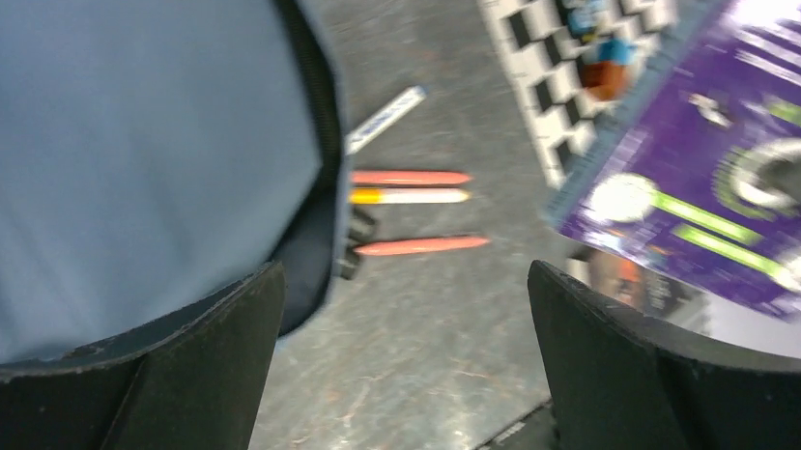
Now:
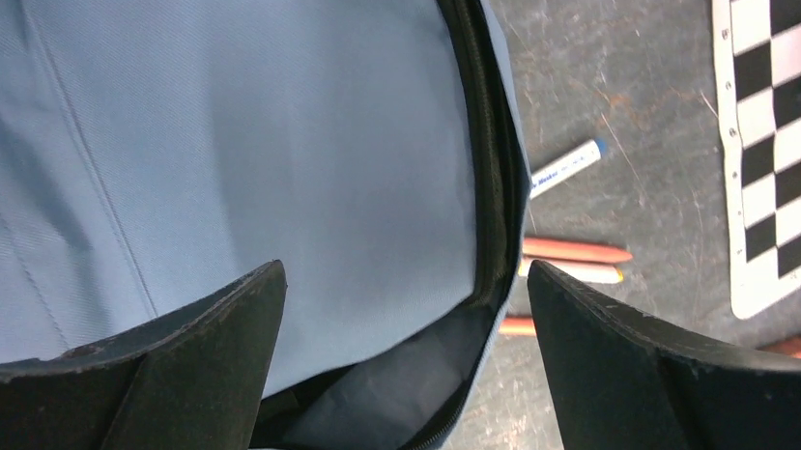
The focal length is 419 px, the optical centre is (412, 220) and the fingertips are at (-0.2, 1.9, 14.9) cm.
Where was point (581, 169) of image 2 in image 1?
[409, 110]
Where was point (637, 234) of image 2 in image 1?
[470, 160]
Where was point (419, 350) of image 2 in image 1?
[296, 246]
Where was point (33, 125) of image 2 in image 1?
out of view
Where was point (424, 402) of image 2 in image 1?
[307, 280]
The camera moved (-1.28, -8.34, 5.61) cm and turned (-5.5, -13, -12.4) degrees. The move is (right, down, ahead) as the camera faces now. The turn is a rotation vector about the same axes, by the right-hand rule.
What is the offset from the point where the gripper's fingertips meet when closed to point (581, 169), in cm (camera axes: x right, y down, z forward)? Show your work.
Same point in image 1: (409, 110)
Lens distortion: small
Corrected for the turn = (409, 110) rotated by (5.5, 13, 12.4) degrees = (536, 74)
Shift in y = 74 − 169 = -95 px
Pixels from centre = 74 − 220 = -146 px
Depth = (focal length × move down − pixels from centre × move ahead) / shift = (419 × (-8.34) − (-146) × 5.61) / (-95) = (-3494.46 − (-819.06)) / (-95) = -2675.4 / (-95) = 28.2 cm
Right of the camera = (x − centre x) × depth / focal length = (581 − 412) × 28.2 / 419 = 11.4 cm
Down from the camera = (y − centre y) × depth / focal length = (169 − 220) × 28.2 / 419 = -3.4 cm
From the fingertips = (right, down, depth) − fingertips = (11.4, -3.4, 28.2) − (-0.2, 1.9, 14.9) = (11.6, -5.3, 13.3) cm
Would closing now pinch that exact spot? no
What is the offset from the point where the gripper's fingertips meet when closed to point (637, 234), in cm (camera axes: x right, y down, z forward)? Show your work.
Same point in image 1: (470, 160)
Lens distortion: small
Corrected for the turn = (470, 160) rotated by (5.5, 13, 12.4) degrees = (591, 139)
Shift in y = 139 − 234 = -95 px
Pixels from centre = 139 − 220 = -81 px
Depth = (focal length × move down − pixels from centre × move ahead) / shift = (419 × (-8.34) − (-81) × 5.61) / (-95) = (-3494.46 − (-454.41)) / (-95) = -3040.05 / (-95) = 32.0 cm
Right of the camera = (x − centre x) × depth / focal length = (637 − 412) × 32.0 / 419 = 17.2 cm
Down from the camera = (y − centre y) × depth / focal length = (234 − 220) × 32.0 / 419 = 1.1 cm
From the fingertips = (right, down, depth) − fingertips = (17.2, 1.1, 32.0) − (-0.2, 1.9, 14.9) = (17.4, -0.8, 17.1) cm
Would closing now pinch that exact spot? no
